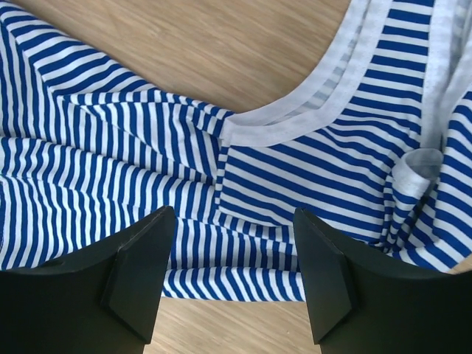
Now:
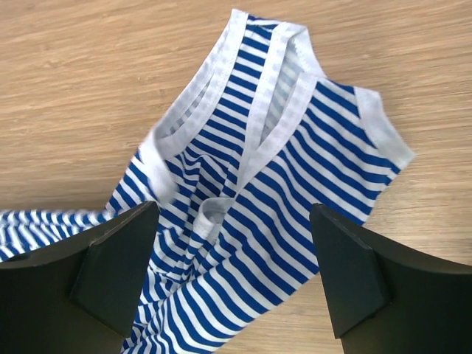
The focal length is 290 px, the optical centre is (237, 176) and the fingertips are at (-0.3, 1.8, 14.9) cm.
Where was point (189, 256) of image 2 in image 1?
[399, 219]
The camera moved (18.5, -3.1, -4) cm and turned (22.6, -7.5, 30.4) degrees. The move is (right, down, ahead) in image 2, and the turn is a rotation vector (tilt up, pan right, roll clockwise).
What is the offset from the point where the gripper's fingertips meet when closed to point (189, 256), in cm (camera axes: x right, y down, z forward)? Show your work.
Match in image 1: (399, 219)
Lens distortion: small
Without the rotation = (399, 219) rotated by (-22.6, 7.5, -30.4) degrees = (501, 231)
Shift in x = 501 - 189 = 312 px
Pixels from centre = 501 - 237 = 264 px
Depth = (focal length * move right - pixels from centre * move ahead) / shift = (290 * 18.5 - 264 * (-4)) / 312 = (5365 - (-1056)) / 312 = 6421 / 312 = 20.6 cm
Right of the camera = (x - centre x) * depth / focal length = (189 - 237) * 20.6 / 290 = -3.4 cm
Down from the camera = (y - centre y) * depth / focal length = (256 - 176) * 20.6 / 290 = 5.7 cm
From the fingertips = (right, down, depth) - fingertips = (-3.4, 5.7, 20.6) - (-0.3, 1.8, 14.9) = (-3.1, 3.9, 5.7) cm
Would the fingertips close on that exact spot? no
